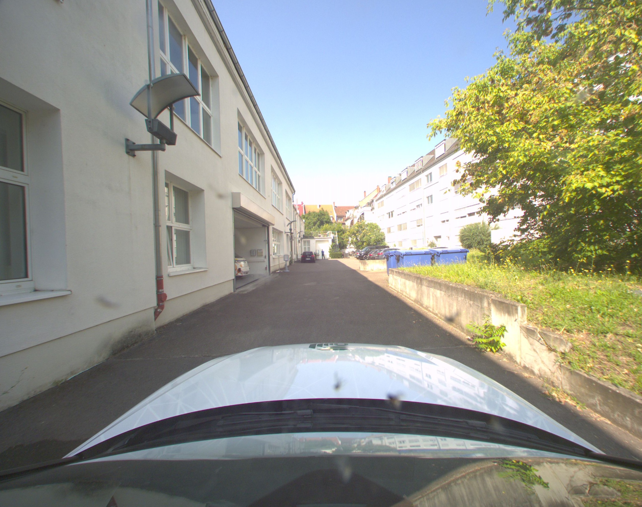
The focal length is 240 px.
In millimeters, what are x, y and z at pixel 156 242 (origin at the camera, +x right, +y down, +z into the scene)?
(-3303, -187, 4682)

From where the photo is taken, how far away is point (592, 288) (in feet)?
12.1

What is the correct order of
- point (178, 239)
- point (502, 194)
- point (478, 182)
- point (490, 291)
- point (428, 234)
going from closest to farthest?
point (490, 291)
point (502, 194)
point (478, 182)
point (178, 239)
point (428, 234)

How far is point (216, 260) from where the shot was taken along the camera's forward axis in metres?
7.50

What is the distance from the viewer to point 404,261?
9002 mm

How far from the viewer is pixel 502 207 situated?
779 cm

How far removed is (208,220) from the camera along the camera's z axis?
720 centimetres

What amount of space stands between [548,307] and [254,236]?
47.3 ft

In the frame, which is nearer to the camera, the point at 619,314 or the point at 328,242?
the point at 619,314

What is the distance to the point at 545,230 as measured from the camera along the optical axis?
6.05 m

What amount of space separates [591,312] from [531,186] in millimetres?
4312

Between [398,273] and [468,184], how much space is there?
125 inches

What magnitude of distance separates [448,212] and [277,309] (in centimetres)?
2995

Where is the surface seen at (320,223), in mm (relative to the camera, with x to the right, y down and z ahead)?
(-1543, -8937, 76421)

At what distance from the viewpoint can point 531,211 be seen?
645cm

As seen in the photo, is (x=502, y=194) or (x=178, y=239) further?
(x=178, y=239)

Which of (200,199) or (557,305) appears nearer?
(557,305)

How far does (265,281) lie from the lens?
13.2 m

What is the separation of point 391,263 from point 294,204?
25.3 metres

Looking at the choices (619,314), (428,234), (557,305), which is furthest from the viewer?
(428,234)

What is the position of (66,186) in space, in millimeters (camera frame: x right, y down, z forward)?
(-3332, -838, 3098)

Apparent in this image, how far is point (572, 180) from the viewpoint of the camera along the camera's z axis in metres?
3.35

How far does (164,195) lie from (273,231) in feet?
37.3
